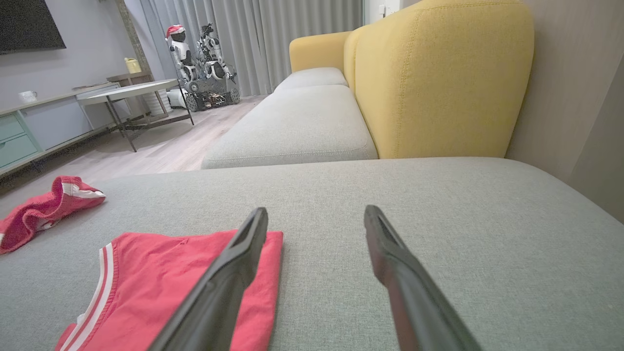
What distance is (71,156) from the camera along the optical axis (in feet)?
6.90

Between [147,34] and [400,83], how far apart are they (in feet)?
13.76

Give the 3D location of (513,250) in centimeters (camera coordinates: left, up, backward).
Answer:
(-23.8, -6.6, -27.8)

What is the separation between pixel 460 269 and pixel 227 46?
4.14 metres

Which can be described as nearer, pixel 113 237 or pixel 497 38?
pixel 113 237

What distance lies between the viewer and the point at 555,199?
357 mm

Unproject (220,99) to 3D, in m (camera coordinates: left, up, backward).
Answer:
(1.251, 1.298, -3.239)

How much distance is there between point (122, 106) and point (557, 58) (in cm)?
340.0

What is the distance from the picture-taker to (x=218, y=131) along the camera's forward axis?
2.24m

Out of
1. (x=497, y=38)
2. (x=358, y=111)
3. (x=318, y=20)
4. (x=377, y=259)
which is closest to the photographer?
(x=377, y=259)

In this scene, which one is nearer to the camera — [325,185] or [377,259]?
[377,259]

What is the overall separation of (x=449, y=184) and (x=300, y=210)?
0.26 metres

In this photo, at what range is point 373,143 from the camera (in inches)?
29.84

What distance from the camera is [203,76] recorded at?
328.8 cm

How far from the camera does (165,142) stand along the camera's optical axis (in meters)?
2.13

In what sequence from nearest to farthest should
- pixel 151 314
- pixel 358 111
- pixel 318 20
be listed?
pixel 151 314 → pixel 358 111 → pixel 318 20

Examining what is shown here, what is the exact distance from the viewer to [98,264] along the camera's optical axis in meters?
0.33

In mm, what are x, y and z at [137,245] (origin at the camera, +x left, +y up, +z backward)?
(223, -65, -301)

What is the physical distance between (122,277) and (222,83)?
11.748 feet

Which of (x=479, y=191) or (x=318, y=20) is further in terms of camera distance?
(x=318, y=20)

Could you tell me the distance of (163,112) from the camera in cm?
307.3

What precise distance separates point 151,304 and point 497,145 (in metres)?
0.76

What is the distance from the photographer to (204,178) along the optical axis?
52.6cm
